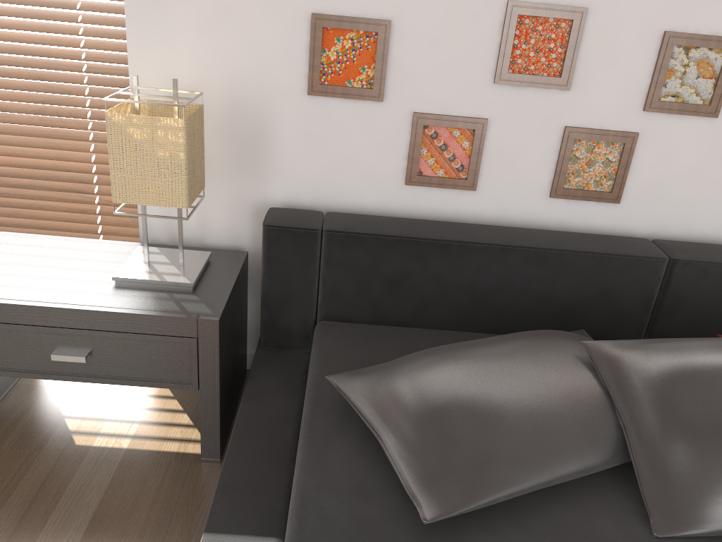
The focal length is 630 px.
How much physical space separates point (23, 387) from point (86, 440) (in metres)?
0.33

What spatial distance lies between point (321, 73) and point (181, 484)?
1095mm

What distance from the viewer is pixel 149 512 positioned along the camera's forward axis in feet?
4.75

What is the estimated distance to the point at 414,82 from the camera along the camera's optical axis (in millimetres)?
1638

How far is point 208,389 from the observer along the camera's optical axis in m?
1.51

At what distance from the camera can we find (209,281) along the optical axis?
1605 mm

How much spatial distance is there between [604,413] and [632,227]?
0.75m

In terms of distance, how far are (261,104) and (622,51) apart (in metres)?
0.94

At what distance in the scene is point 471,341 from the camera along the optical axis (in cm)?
140

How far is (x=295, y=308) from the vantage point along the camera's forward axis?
67.3 inches

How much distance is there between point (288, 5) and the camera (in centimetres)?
156

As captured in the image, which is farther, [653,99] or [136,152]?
[653,99]

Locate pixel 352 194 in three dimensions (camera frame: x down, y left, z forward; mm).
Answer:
(-216, 25, 1768)

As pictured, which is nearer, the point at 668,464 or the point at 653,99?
the point at 668,464

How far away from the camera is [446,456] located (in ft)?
3.72

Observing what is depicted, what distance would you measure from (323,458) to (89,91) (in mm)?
1388

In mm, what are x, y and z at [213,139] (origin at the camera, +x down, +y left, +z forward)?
(-358, 400, 1703)

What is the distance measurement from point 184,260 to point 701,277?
1.38 m

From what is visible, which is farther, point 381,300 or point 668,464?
point 381,300

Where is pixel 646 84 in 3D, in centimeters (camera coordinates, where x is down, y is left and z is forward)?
(-49, -75, 164)

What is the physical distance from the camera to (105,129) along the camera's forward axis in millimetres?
1964

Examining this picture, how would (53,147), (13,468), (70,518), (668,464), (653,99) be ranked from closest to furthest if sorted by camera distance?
(668,464)
(70,518)
(13,468)
(653,99)
(53,147)

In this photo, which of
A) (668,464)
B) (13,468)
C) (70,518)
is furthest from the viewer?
(13,468)
